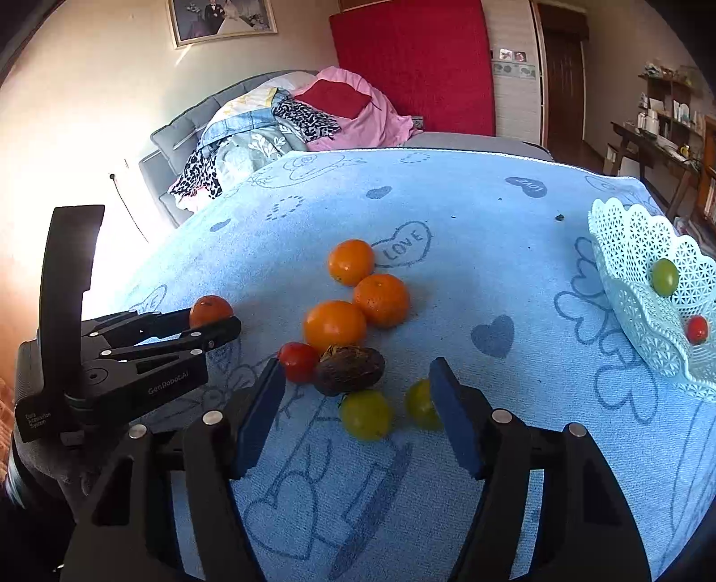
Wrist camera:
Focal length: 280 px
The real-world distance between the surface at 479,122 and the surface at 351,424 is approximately 3115 mm.
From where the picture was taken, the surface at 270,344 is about 200 mm away.
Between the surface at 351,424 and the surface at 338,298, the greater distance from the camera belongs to the surface at 338,298.
